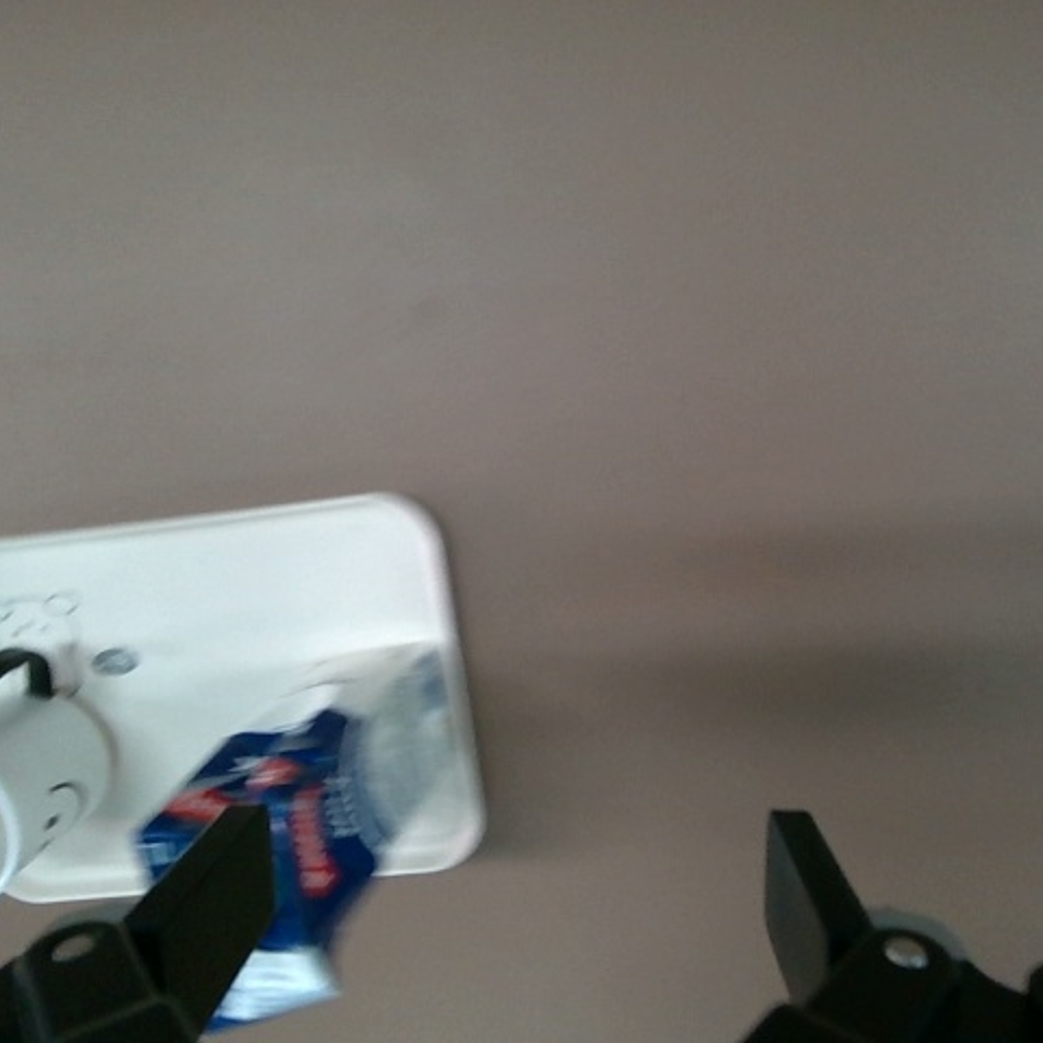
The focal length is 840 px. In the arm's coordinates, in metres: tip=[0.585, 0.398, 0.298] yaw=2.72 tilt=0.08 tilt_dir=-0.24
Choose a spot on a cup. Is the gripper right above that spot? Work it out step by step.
Cup: at (35, 761)
Where the gripper would land: (603, 562)
Gap right in the image ≈ -0.299 m
Gap up in the image ≈ -0.098 m
Image right, in the arm's axes = (cos(yaw), sin(yaw)) = (cos(2.72), sin(2.72)) = (-0.912, 0.409)
Image up, in the arm's axes = (-sin(yaw), cos(yaw)) = (-0.409, -0.912)
Move = gap right · image right + gap up · image up = -0.299 · (-0.912, 0.409) + (-0.098) · (-0.409, -0.912) = (0.313, -0.033) m
Goal = tip + move = (0.585, 0.398) + (0.313, -0.033) = (0.898, 0.365) m
Distance to move = √(0.313² + (-0.033)²) = 0.315 m
Lined up (within 0.02 m)? 0.315 ≥ 0.02, so no
